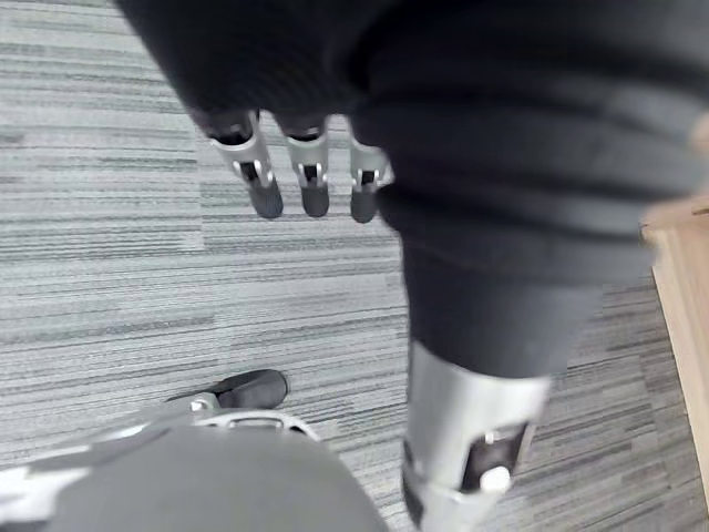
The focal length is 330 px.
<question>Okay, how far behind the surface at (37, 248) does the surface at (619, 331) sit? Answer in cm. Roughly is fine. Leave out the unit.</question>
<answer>31</answer>
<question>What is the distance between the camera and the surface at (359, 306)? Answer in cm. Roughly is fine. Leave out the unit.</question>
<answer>64</answer>
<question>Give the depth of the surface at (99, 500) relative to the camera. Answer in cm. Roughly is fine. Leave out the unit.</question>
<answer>10</answer>
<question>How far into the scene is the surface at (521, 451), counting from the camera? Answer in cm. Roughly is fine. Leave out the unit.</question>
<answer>7</answer>
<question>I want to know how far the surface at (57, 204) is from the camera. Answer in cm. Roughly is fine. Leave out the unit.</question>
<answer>52</answer>
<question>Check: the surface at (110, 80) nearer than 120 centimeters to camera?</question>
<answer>yes</answer>
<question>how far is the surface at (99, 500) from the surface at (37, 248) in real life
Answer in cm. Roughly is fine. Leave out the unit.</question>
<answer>59</answer>
